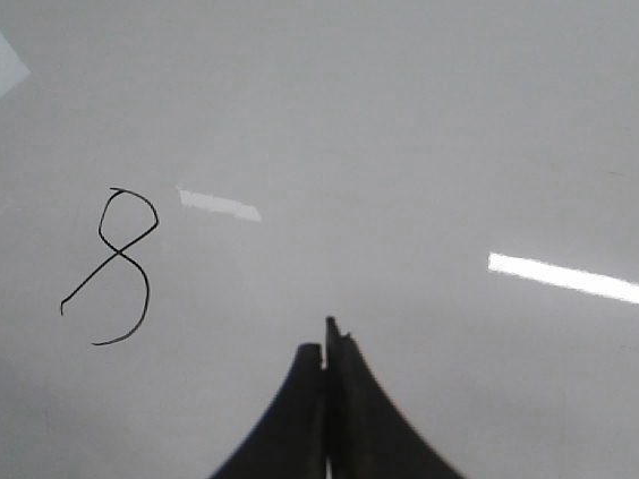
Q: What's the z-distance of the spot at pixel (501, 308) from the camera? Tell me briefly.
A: The spot at pixel (501, 308) is at a depth of 34.7 centimetres.
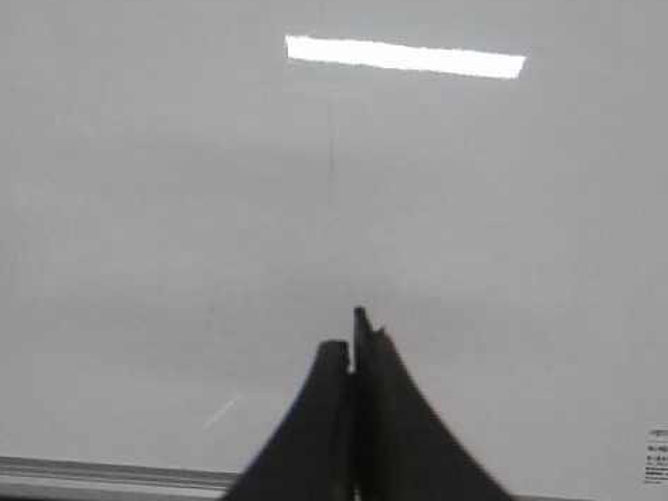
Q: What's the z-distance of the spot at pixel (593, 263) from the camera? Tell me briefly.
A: The spot at pixel (593, 263) is at a depth of 30.8 centimetres.
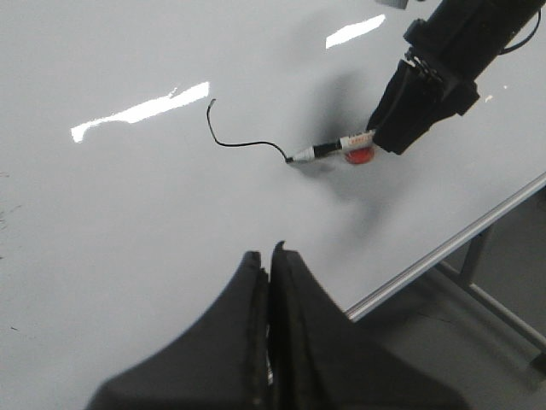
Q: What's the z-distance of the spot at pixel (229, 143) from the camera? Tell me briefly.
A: The spot at pixel (229, 143) is at a depth of 39.9 centimetres.
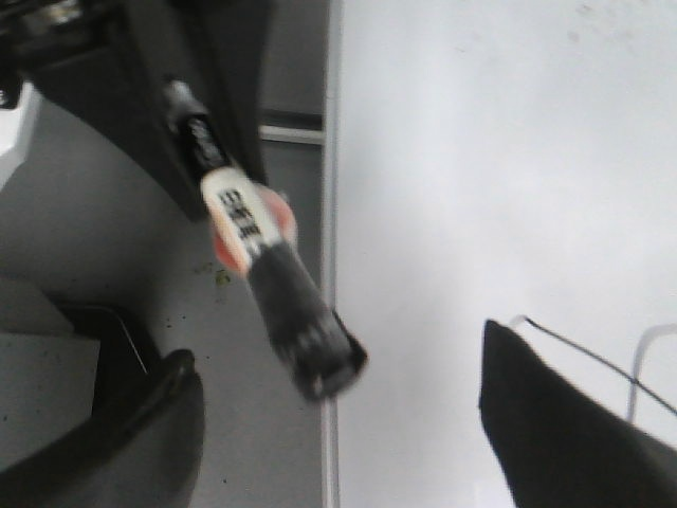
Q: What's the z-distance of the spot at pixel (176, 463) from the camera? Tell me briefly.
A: The spot at pixel (176, 463) is at a depth of 9.8 centimetres.
